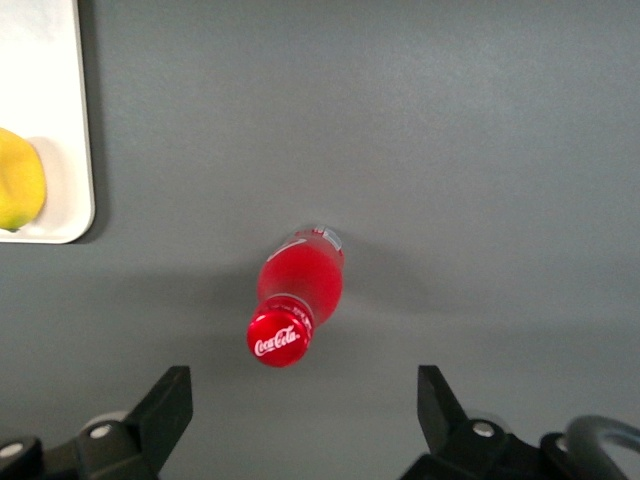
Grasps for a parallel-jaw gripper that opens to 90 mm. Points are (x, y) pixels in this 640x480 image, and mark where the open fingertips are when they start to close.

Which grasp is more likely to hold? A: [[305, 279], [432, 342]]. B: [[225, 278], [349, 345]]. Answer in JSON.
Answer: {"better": "B", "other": "finger_hits_object"}

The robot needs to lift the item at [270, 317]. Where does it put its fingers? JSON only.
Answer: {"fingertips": [[239, 294], [334, 331]]}

